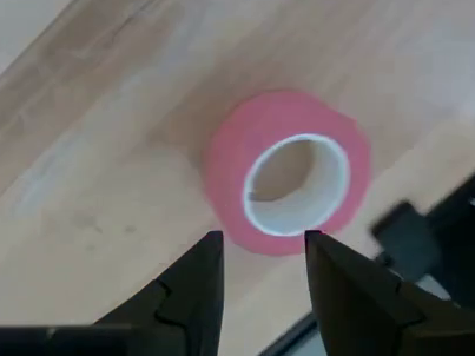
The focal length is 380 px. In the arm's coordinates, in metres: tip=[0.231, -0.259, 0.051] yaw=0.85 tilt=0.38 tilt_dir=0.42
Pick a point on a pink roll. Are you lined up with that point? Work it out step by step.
Pink roll: pixel (290, 185)
Where the gripper would land: (234, 201)
Error right in the picture ≈ 0.035 m
Error up in the picture ≈ -0.014 m (measured parallel to the ground, though from here the point appears above the landing spot)
Picture right, in the arm's axes = (cos(yaw), sin(yaw)) = (cos(0.85), sin(0.85)) = (0.660, 0.751)
Picture up, in the arm's axes = (-sin(yaw), cos(yaw)) = (-0.751, 0.660)
Move = error right × picture right + error up × picture up = 0.035 × (0.660, 0.751) + (-0.014) × (-0.751, 0.660) = (0.034, 0.017) m
Target = tip + move = (0.231, -0.259) + (0.034, 0.017) = (0.265, -0.242) m
Length of the move = √(0.034² + 0.017²) = 0.038 m
Lined up (within 0.02 m)? 0.038 ≥ 0.02, so no
